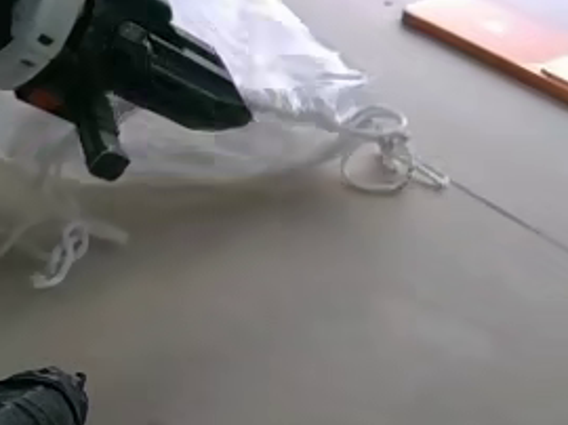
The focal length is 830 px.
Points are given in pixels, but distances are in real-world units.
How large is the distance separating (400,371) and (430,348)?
18 millimetres

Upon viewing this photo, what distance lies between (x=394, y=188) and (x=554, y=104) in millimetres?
168

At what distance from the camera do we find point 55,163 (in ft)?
1.12

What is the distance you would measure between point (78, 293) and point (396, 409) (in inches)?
4.45

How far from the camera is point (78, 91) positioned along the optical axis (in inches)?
12.13

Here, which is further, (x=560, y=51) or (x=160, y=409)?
(x=560, y=51)

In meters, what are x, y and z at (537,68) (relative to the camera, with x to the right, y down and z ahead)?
(0.151, -0.085, 0.517)

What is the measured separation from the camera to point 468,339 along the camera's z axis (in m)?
0.29

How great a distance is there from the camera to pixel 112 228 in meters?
0.32

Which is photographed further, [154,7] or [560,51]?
[560,51]

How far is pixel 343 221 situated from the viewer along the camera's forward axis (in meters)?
0.34

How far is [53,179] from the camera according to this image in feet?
1.11

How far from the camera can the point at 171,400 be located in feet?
0.81

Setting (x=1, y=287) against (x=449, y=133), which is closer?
(x=1, y=287)

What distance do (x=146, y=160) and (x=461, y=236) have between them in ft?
0.44

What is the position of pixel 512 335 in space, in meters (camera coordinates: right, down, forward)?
(0.080, 0.043, 0.293)

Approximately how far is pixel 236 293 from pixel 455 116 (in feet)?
0.70

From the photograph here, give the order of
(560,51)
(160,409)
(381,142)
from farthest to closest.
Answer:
(560,51)
(381,142)
(160,409)

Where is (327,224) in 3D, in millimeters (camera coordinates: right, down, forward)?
(17, 5, 337)

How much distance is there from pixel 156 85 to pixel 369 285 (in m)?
0.10

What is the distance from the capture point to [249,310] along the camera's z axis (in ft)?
0.94

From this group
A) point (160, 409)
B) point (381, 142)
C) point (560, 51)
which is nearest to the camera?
point (160, 409)

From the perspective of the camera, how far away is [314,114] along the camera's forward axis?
0.37 m
